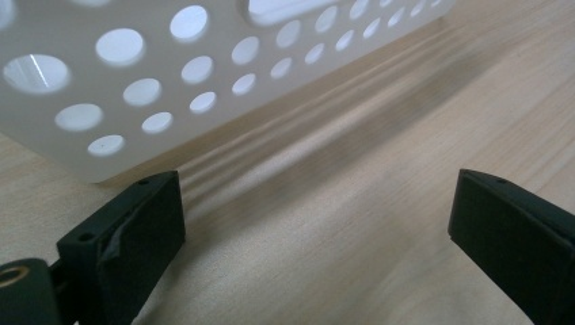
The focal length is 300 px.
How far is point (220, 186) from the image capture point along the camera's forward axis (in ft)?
0.347

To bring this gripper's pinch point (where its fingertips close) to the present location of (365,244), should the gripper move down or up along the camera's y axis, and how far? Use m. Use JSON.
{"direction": "down", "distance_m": 0.022}

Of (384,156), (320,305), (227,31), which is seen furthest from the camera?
(384,156)

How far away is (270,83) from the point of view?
0.351ft

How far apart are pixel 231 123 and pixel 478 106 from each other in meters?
0.116

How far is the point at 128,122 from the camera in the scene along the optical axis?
0.079 metres

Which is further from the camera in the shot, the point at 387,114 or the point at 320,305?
the point at 387,114

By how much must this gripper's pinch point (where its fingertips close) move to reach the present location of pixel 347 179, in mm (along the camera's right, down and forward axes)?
(14, -1, 0)

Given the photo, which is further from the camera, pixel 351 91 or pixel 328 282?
pixel 351 91

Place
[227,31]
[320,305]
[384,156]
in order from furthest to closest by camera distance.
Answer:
[384,156]
[320,305]
[227,31]

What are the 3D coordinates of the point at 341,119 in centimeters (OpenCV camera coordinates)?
(2.3, -1.8, 12.5)

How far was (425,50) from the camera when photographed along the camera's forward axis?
151 mm

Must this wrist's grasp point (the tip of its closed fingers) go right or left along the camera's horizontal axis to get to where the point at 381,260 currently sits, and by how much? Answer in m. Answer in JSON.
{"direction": "right", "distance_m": 0.023}

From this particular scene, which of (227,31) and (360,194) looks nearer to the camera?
(227,31)

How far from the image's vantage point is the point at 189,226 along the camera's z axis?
0.322 feet

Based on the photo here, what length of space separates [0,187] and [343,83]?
5.21 inches

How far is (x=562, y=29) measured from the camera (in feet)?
0.577

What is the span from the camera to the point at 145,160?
0.099 metres

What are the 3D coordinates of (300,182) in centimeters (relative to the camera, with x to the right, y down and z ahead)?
(0.5, 0.7, 11.1)

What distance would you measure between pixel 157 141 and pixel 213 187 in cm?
2.4

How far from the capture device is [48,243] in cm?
9.0

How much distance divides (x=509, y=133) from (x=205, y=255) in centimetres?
14.3

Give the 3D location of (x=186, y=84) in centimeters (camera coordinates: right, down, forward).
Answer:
(-2.8, -2.1, 8.0)

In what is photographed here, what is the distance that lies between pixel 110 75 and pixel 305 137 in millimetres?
73

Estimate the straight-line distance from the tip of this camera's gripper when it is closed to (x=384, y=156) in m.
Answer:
0.033

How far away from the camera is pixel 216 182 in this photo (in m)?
0.106

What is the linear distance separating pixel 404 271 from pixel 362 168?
40 mm
